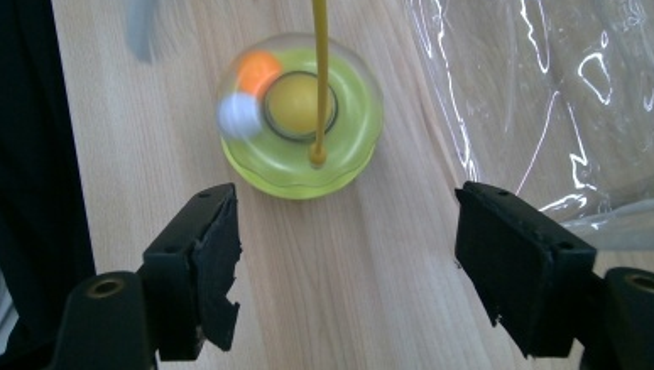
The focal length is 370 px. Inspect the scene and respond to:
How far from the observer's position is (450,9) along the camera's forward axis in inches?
10.65

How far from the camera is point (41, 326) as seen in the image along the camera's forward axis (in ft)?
0.781

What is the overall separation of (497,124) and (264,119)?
0.174 m

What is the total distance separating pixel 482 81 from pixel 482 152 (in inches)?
2.08

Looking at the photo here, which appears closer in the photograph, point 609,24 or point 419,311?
point 419,311

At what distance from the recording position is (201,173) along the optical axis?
221mm

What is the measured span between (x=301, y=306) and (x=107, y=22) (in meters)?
0.214

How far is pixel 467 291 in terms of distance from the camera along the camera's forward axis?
24.1 cm

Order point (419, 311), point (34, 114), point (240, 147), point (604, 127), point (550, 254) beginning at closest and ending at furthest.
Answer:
point (550, 254), point (240, 147), point (419, 311), point (34, 114), point (604, 127)

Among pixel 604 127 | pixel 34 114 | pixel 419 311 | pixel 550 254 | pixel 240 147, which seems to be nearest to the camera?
pixel 550 254

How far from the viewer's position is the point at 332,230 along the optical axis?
9.07 inches

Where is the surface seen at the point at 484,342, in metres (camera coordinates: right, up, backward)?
(0.101, -0.101, -0.239)

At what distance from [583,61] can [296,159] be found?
25.0 cm

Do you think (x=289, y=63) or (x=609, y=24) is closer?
(x=289, y=63)

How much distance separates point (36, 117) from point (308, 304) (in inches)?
9.17

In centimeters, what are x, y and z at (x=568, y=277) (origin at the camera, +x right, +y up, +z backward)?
(4.4, -1.7, -6.8)

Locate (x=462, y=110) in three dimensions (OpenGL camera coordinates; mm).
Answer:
(95, 52, -259)

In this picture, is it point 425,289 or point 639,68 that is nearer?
point 425,289

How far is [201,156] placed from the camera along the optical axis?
8.76 inches

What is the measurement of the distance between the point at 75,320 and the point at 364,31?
24.6 cm

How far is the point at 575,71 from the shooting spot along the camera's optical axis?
28.1 cm

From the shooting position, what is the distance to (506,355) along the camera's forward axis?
0.788ft

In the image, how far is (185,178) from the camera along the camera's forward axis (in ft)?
0.718
